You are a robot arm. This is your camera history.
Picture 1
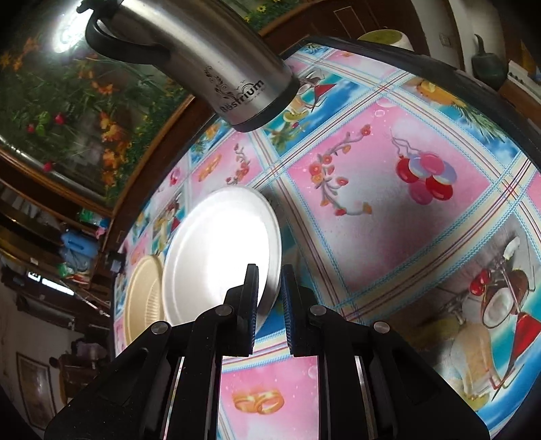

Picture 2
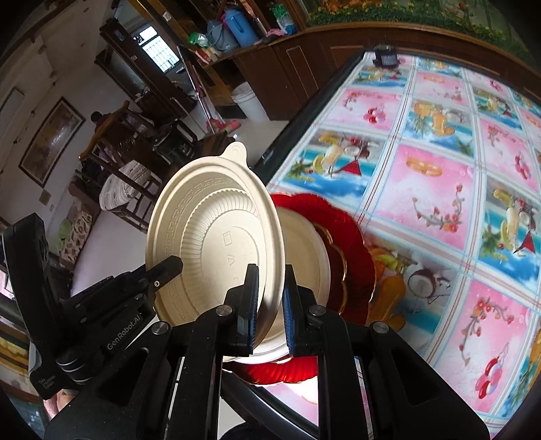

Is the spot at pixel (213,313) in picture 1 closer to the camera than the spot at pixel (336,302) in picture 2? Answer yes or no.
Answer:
yes
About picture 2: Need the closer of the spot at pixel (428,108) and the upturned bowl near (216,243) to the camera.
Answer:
upturned bowl near (216,243)
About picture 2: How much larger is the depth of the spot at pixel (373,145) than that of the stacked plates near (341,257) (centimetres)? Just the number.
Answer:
7.8
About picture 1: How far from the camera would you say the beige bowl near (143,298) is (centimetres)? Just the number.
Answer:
25.0
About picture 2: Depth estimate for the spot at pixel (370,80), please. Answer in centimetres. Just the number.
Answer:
34.4
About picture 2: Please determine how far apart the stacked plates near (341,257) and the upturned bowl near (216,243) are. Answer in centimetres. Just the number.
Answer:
11.5
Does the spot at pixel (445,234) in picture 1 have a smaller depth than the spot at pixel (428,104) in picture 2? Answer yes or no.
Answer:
yes
